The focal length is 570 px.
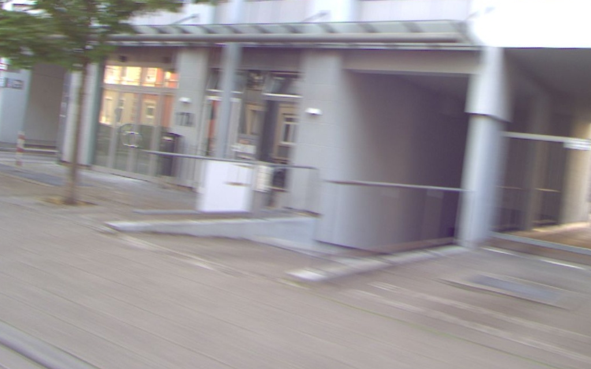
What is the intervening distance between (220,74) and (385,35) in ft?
17.6

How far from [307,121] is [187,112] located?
12.0 feet

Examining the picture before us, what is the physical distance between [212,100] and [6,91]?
9953 mm

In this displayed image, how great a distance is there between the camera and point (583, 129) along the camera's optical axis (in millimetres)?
16967

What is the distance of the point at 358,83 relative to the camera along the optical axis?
40.0 feet

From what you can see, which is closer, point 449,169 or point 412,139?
point 412,139

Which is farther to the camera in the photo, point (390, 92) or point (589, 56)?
point (390, 92)

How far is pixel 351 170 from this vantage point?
1245 cm

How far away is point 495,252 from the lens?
1033 centimetres

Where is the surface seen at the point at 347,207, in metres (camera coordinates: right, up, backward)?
(1.15, -0.48, -12.49)

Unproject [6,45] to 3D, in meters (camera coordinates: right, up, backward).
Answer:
(-4.51, 2.11, -9.50)

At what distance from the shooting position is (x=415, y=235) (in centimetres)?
1543

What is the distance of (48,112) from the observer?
84.6 feet

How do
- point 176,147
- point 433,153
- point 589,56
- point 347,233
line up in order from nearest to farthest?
point 589,56 → point 347,233 → point 176,147 → point 433,153

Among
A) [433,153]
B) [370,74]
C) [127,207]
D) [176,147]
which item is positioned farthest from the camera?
[433,153]

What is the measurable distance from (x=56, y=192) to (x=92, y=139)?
5.89 meters

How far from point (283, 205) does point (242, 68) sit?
11.1 ft

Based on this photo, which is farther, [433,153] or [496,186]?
[433,153]

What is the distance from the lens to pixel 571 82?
1181cm

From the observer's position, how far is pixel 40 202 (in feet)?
32.5

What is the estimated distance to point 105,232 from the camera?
26.0 ft

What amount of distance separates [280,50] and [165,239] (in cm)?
577

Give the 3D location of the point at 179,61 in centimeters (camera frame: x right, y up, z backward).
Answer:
(-285, 296, -1452)
